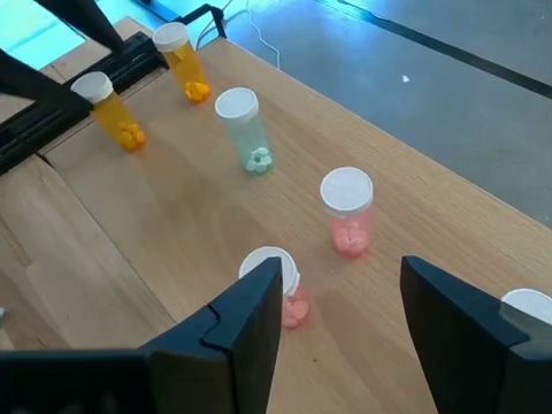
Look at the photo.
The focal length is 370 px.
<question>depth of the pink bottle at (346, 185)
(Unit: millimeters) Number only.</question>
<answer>187</answer>
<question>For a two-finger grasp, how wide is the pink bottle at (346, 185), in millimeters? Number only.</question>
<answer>21</answer>
